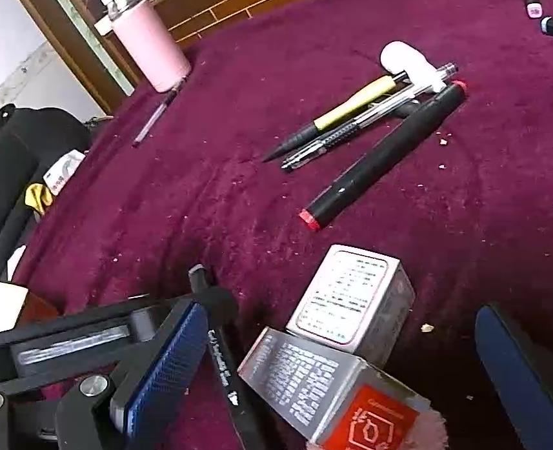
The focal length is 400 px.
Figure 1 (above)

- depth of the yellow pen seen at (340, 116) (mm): 284
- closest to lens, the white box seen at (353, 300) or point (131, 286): white box seen at (353, 300)
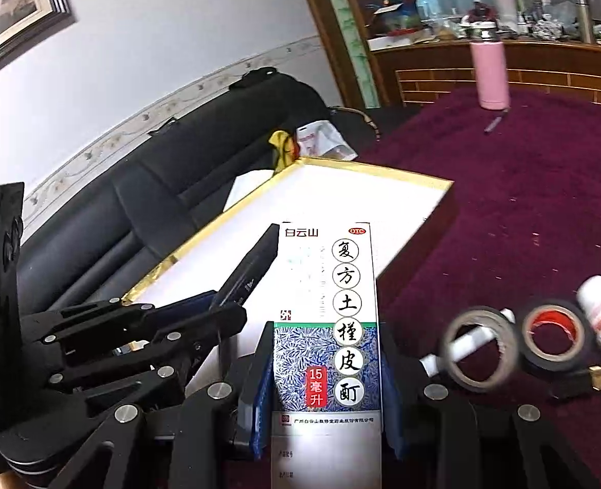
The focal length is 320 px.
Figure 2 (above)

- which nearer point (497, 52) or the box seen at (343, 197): box seen at (343, 197)
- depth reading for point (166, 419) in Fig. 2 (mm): 71
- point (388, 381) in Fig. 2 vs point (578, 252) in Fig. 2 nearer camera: point (388, 381) in Fig. 2
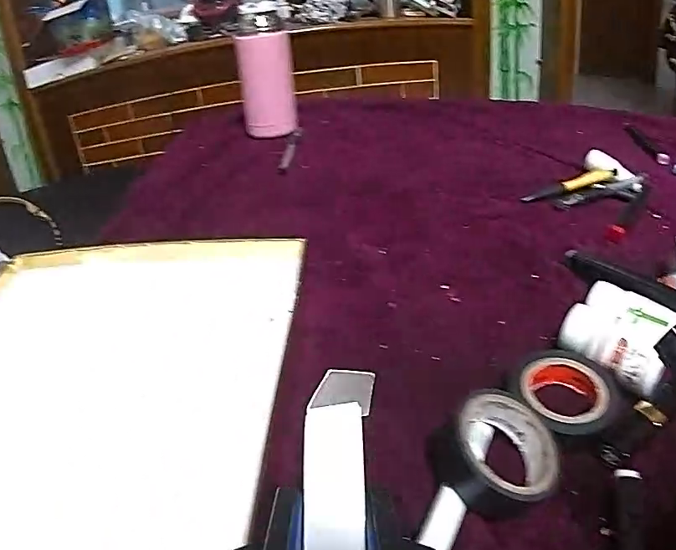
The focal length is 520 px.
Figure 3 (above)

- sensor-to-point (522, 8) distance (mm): 1292
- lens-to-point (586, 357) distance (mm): 261
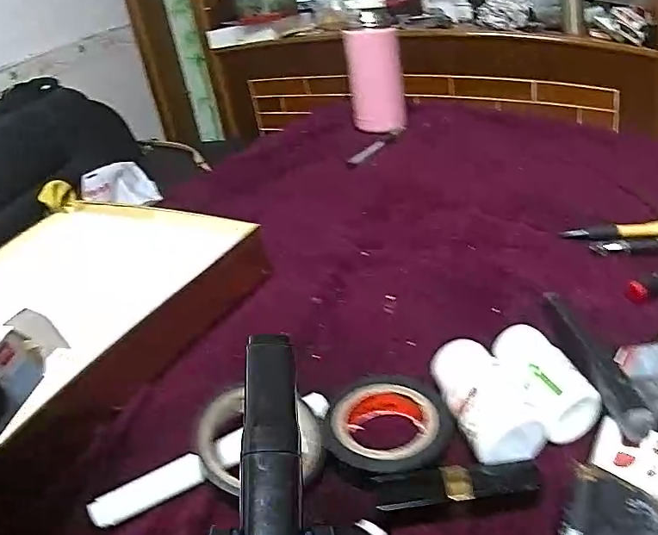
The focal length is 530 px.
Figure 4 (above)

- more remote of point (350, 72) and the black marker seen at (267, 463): point (350, 72)
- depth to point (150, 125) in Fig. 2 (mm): 1183
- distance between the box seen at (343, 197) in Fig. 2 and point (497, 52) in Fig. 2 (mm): 443
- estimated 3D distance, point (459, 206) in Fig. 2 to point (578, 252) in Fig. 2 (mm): 145
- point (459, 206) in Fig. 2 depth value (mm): 317
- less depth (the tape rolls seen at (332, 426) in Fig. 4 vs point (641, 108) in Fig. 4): tape rolls seen at (332, 426) in Fig. 4
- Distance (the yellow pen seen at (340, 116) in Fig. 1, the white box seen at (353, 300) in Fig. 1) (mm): 169
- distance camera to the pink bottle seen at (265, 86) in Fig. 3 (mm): 620
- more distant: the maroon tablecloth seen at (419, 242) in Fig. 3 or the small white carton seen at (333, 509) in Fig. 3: maroon tablecloth
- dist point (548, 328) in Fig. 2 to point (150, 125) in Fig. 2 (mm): 1429
